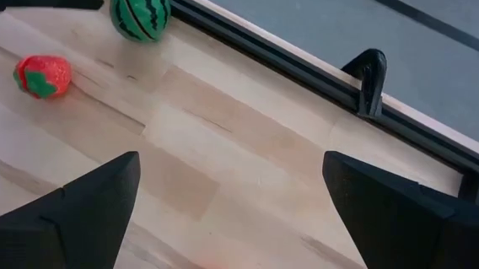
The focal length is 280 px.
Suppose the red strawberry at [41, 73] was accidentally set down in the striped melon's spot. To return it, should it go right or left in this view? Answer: left
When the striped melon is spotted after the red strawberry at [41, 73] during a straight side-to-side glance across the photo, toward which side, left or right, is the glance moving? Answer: right
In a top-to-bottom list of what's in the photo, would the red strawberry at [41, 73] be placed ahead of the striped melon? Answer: no
